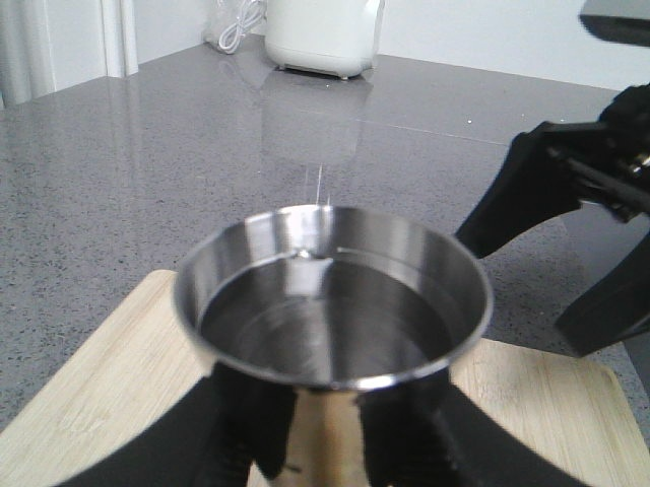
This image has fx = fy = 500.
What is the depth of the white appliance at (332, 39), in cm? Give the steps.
True size ≈ 20.8 cm
Opposite edges: (265, 39), (378, 39)
Apparent size = 378 - 265 = 113 px
Depth = focal length * true size / apparent size = 500 * 20.8 / 113 = 92.0 cm
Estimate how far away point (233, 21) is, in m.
1.012
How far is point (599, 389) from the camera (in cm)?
26.9
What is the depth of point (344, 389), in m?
0.062
